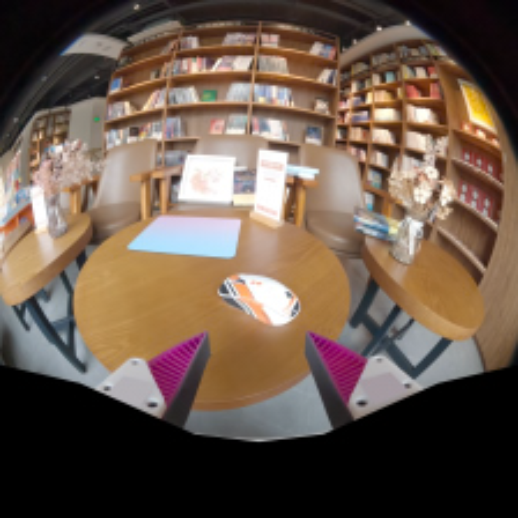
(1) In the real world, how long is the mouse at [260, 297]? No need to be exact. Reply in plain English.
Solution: Around 12cm, longest side.
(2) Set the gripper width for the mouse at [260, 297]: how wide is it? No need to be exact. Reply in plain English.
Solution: The mouse at [260, 297]: about 7cm.
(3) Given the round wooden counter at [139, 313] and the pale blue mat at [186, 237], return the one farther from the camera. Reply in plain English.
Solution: That would be the pale blue mat.
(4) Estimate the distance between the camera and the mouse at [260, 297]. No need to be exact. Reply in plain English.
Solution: Roughly 28cm.
